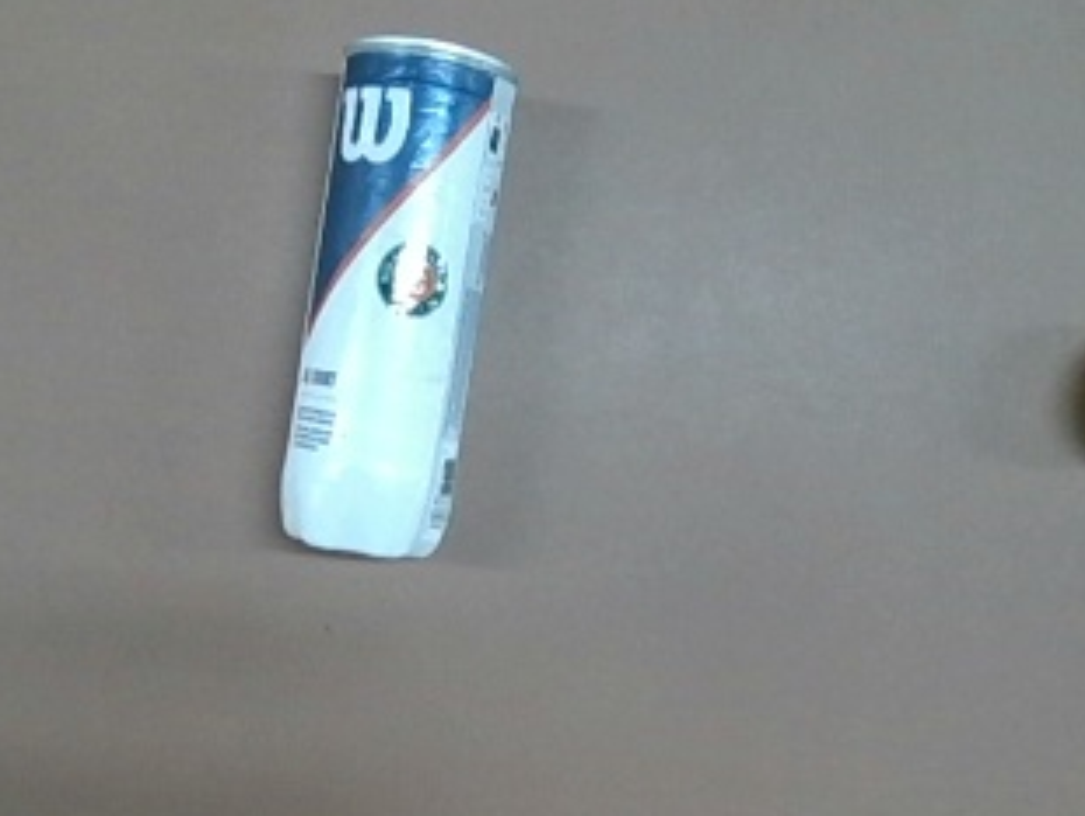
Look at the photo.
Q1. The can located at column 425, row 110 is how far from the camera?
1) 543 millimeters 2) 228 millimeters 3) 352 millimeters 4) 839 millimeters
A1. 1)

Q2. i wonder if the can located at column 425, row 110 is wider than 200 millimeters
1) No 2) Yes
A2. 1)

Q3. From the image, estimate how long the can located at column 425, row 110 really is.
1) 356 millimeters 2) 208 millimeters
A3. 2)

